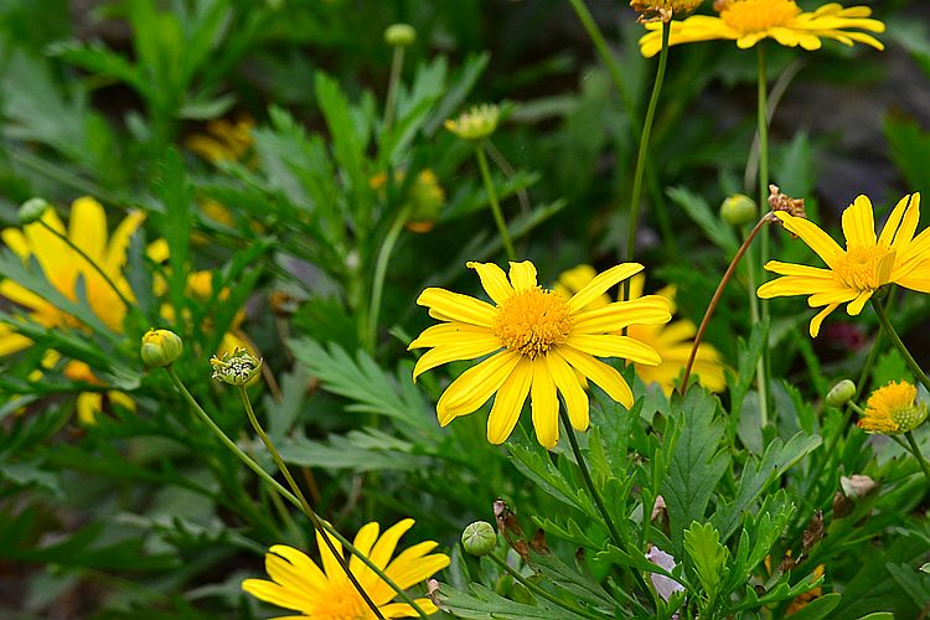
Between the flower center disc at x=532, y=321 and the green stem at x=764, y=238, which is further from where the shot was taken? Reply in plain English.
The green stem, by depth.
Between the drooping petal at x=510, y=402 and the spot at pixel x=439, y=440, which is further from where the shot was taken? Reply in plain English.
The spot at pixel x=439, y=440, by depth.
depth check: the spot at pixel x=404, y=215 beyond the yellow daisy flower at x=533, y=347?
Yep.
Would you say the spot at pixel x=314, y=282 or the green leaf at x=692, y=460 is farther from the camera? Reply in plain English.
Probably the spot at pixel x=314, y=282.
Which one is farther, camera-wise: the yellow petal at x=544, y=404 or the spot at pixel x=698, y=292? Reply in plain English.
The spot at pixel x=698, y=292 lies farther out.
